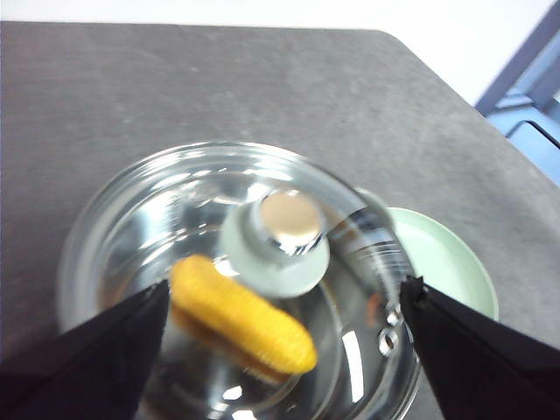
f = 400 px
> which vertical way in the frame should the gripper move to stay clear of the corn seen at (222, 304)?
1. up
2. down
1. up
> To place the lid at the corn, would a person move it down or up in the picture?
1. down
2. up
1. down
> Left or right in the image: which way should the corn be moved to line up with the gripper?
1. left
2. right
2. right
> Quick check: if the gripper pushes 0.07 meters straight ahead, do the fingertips go beyond the lid?
1. No
2. Yes
1. No
> Is advancing the gripper 0.05 meters enough to take its fingertips past the corn?
1. Yes
2. No
2. No
